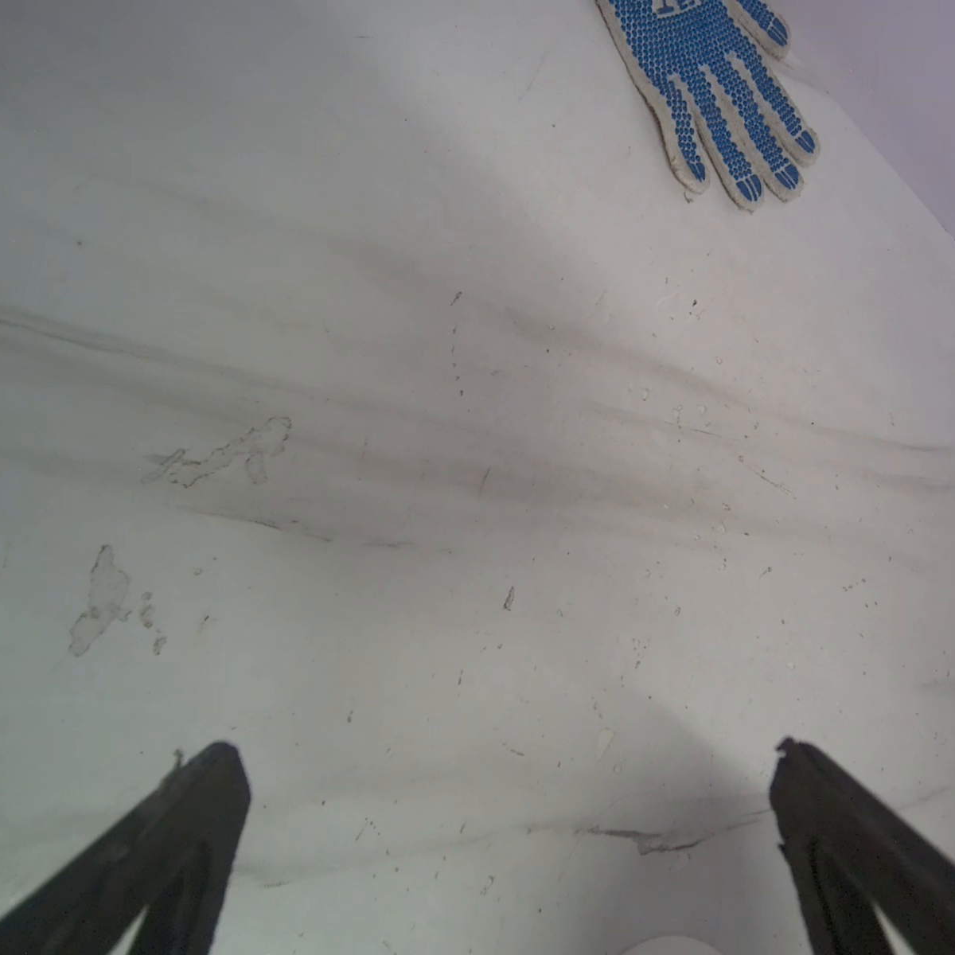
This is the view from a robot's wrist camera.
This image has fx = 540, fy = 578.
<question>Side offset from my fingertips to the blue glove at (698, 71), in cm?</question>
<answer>About 10.4 centimeters right.</answer>
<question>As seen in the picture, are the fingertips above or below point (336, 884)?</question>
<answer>In the picture, the fingertips are above point (336, 884).</answer>
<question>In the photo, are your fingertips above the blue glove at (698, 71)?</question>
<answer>No.</answer>
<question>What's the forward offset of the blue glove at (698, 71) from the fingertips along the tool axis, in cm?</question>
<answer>I'd say 31.2 centimeters.</answer>
